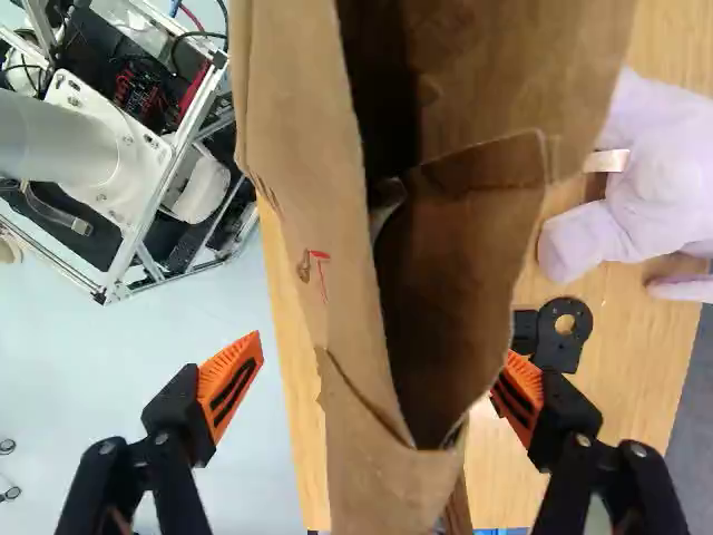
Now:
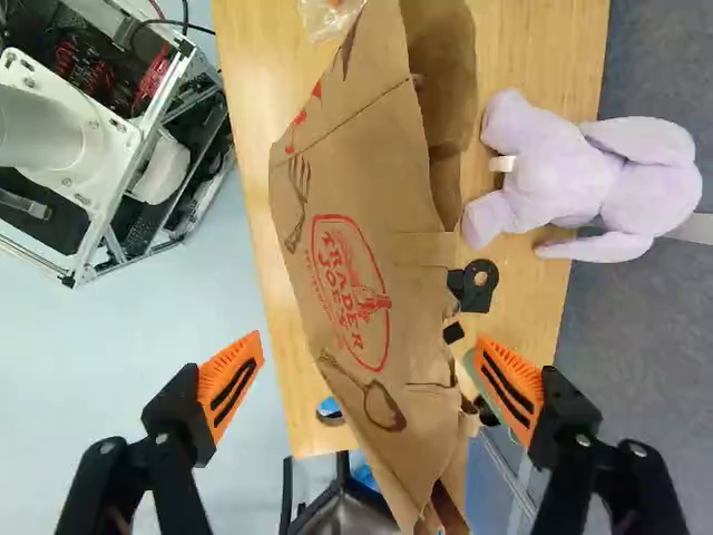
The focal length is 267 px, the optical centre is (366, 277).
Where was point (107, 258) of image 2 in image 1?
[144, 275]
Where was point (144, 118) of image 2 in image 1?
[176, 134]
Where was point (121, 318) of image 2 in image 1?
[168, 332]
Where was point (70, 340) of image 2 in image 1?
[123, 350]
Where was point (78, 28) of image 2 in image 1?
[138, 56]
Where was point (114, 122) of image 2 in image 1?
[148, 138]
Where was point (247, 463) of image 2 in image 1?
[274, 496]
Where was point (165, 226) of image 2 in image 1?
[208, 246]
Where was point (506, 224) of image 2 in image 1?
[610, 248]
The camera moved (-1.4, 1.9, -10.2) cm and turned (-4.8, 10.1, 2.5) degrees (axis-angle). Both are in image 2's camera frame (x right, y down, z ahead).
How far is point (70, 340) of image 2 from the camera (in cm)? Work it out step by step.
In image 1: (123, 350)
Lens distortion: too large to triangulate
Estimated depth ~ 109.1 cm
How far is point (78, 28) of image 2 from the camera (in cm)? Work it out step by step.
In image 1: (138, 56)
Lens distortion: too large to triangulate
Estimated depth ~ 58.3 cm
